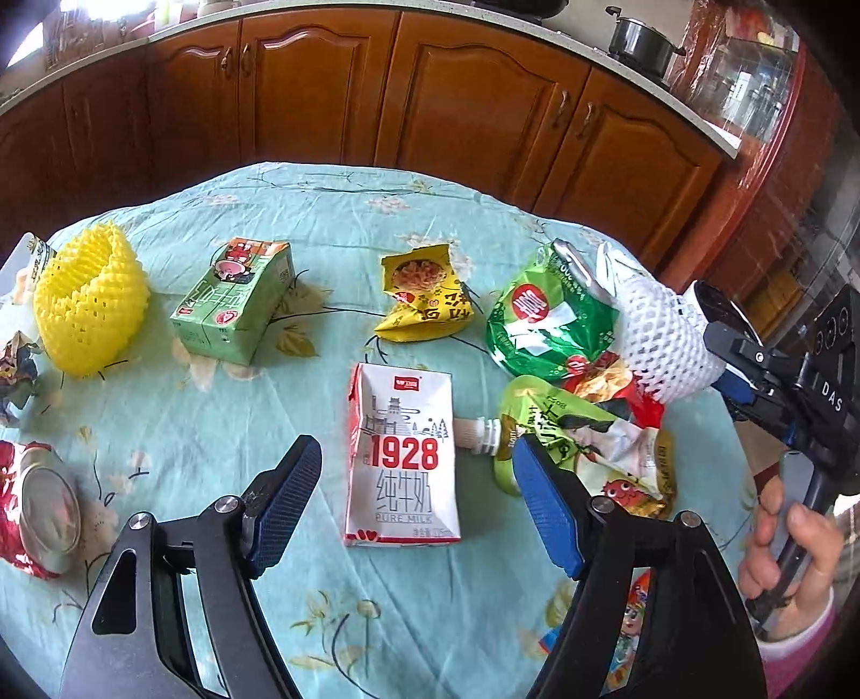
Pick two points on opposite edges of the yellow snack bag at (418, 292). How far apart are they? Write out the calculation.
Real size ≈ 5.8 cm
Edges: (412, 250), (426, 341)
Size in pixels = √((426 - 412)² + (341 - 250)²) = 92 px
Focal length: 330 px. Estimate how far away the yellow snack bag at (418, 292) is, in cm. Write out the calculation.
Depth = focal length × real size / size in pixels = 330 × 5.8 / 92 = 20.8 cm
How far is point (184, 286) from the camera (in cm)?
20.5
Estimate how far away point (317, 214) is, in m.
0.28
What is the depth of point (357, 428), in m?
0.14
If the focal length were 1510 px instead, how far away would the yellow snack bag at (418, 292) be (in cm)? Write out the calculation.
Depth = focal length × real size / size in pixels = 1510 × 5.8 / 92 = 95.2 cm
